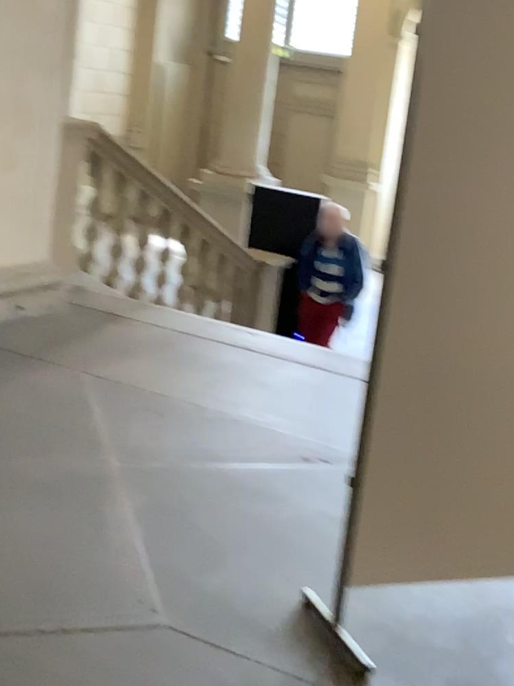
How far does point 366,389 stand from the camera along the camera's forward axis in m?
2.91

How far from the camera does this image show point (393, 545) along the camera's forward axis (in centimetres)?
307

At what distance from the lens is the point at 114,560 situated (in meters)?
3.39

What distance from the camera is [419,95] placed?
276cm

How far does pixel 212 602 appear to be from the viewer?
126 inches

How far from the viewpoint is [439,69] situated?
8.98 feet

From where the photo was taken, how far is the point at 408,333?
9.48ft

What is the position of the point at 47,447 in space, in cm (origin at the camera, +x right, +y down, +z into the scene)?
(-79, 39, 426)

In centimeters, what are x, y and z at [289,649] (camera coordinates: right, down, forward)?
(9, 81, 298)

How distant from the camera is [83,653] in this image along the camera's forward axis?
2868 millimetres

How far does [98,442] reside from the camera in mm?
4380

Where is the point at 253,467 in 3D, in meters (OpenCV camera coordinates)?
(-0.01, 0.48, 4.30)
